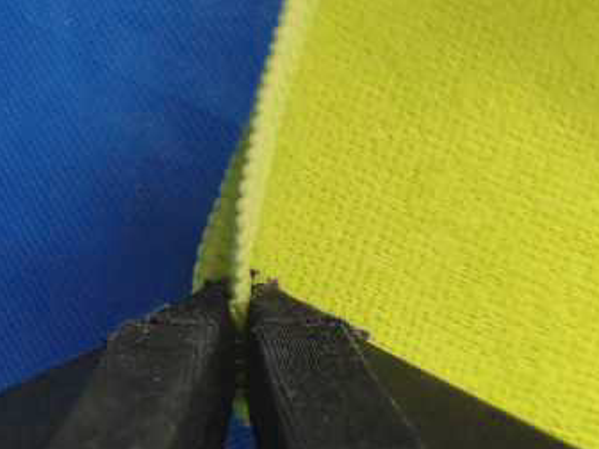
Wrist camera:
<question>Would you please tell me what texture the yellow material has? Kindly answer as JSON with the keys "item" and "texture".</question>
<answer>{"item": "yellow material", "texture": "woven or knitted"}</answer>
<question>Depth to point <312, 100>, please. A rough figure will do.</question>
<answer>7 inches</answer>
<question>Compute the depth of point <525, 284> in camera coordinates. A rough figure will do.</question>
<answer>6 inches</answer>
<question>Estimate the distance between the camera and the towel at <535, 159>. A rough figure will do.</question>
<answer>7 inches</answer>
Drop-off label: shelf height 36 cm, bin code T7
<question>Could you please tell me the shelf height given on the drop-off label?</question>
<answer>The shelf height on the label is 36 cm.</answer>
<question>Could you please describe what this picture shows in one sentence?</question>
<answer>It is a close-up of two dark gripper fingertips at the stitched edge of a yellow cloth, with a blue surface to the left.</answer>
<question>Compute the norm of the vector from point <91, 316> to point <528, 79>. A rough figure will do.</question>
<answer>3 inches</answer>
